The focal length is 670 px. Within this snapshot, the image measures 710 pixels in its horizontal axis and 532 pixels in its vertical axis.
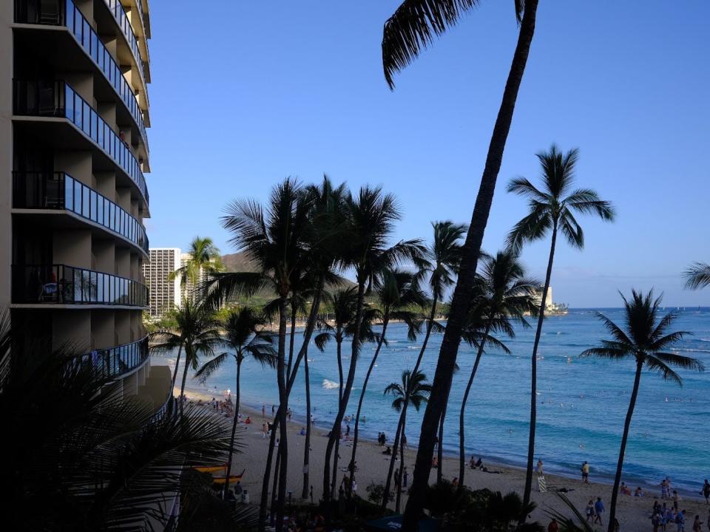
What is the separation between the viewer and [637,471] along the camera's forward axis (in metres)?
48.0

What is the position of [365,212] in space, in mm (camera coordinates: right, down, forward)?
(345, -1725, 21641)

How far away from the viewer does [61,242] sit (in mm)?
18141

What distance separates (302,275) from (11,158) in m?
9.55

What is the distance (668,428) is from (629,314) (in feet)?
153

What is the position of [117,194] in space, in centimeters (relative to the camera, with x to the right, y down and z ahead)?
(-921, -276, 2605)

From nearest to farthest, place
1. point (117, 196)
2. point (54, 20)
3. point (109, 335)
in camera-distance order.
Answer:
point (54, 20) < point (109, 335) < point (117, 196)

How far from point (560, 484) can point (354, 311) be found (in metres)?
21.6

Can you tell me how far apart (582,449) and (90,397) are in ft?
185

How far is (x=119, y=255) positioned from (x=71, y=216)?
9.56 metres

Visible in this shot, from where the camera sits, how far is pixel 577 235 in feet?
76.6

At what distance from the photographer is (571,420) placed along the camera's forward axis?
227 feet

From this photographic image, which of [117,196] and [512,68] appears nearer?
[512,68]

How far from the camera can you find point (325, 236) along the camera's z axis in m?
19.2

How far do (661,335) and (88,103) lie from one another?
20558 millimetres

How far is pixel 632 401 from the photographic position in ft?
80.1

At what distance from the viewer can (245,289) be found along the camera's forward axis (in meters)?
20.2

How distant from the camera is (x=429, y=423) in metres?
9.16

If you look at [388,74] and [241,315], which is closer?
[388,74]

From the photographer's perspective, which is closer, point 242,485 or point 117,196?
point 117,196

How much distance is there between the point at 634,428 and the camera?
212ft

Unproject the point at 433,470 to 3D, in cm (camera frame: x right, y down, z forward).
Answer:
(478, 1254, 4125)

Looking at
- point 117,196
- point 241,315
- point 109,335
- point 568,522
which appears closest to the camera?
point 568,522
